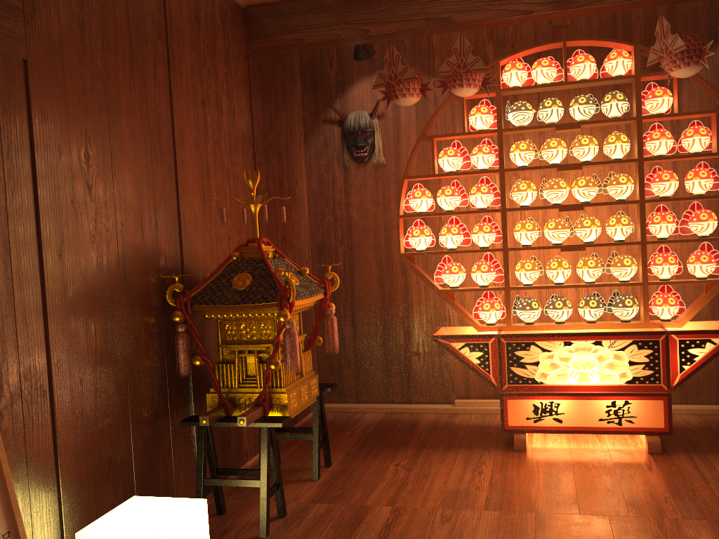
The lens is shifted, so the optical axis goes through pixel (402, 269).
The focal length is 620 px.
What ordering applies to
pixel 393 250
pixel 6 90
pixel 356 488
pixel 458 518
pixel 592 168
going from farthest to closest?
pixel 393 250, pixel 592 168, pixel 356 488, pixel 458 518, pixel 6 90

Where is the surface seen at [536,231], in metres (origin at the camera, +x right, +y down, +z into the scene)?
(0.74, -0.21, 3.44)

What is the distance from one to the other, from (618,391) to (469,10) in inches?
84.6

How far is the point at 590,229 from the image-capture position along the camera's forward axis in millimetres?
3356

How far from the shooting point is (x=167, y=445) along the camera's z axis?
8.64 feet

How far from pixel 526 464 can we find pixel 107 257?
2159 millimetres

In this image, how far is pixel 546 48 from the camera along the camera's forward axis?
11.3ft

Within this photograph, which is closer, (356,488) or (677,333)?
(356,488)

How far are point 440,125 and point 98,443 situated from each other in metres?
2.82

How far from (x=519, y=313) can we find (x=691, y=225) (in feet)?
3.33

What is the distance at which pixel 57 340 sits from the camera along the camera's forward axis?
2051mm

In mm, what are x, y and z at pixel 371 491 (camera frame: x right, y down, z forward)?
(-145, 1031, 2879)

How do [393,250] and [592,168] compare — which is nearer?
[592,168]

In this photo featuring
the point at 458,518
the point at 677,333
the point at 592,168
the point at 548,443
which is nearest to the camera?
the point at 458,518

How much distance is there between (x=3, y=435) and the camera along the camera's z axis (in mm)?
1842

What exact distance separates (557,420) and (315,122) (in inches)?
99.6

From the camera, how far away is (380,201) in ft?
14.0

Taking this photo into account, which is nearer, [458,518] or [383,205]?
[458,518]

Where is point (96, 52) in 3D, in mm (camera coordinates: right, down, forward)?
(-1139, -806, 2308)

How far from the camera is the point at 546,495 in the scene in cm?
273

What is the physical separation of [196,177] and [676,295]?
2585 millimetres

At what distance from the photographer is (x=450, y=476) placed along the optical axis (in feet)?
9.90

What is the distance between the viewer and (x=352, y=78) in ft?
13.9
